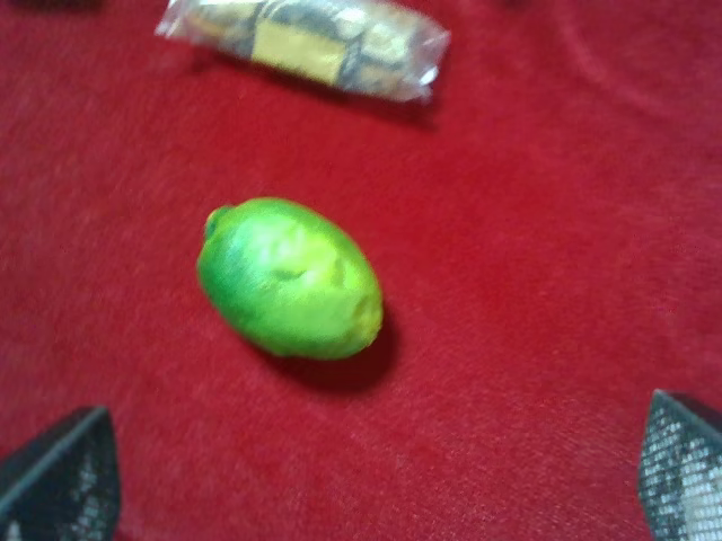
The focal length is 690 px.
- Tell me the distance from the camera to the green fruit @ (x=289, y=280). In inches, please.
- About 11.0 in.
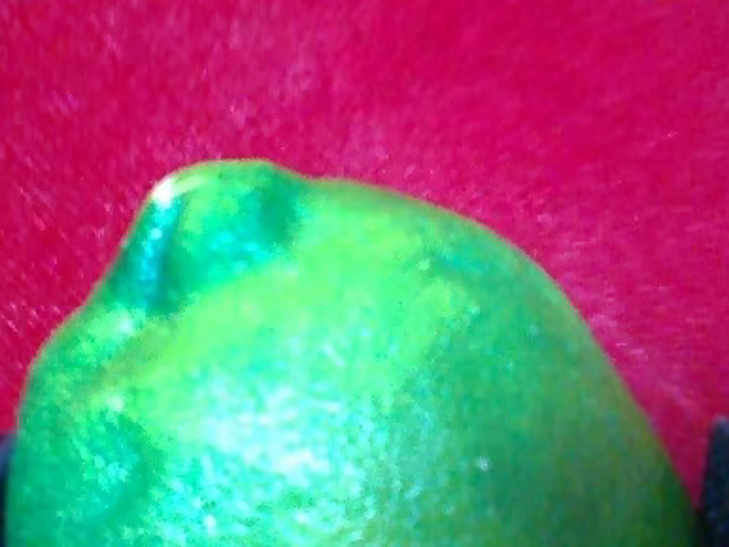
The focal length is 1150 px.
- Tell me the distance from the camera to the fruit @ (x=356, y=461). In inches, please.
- About 3.5 in.
